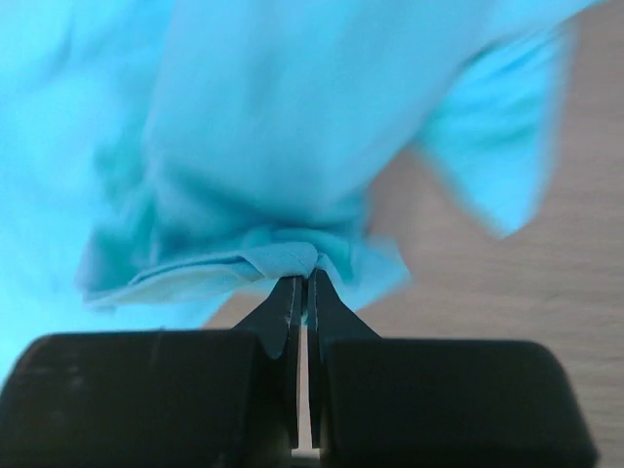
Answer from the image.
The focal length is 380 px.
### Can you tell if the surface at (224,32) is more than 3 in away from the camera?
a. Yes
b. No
a

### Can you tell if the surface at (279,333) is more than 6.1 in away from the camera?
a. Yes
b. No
b

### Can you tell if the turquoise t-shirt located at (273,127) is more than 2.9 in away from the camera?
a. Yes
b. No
a

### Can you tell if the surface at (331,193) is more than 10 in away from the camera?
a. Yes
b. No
b

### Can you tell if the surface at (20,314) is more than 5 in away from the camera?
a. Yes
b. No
a

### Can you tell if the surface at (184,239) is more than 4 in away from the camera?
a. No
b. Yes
b

